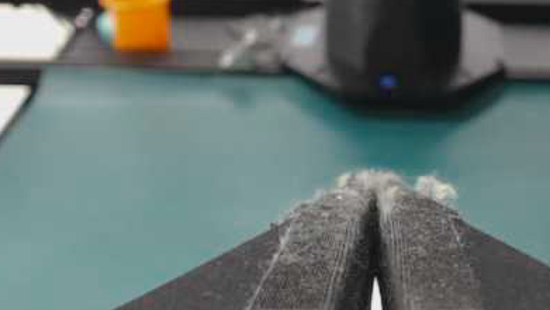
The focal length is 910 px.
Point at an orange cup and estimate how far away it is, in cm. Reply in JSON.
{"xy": [139, 6], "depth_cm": 88.4}
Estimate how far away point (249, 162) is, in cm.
72.6
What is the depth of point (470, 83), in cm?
82.1
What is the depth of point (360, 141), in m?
0.761
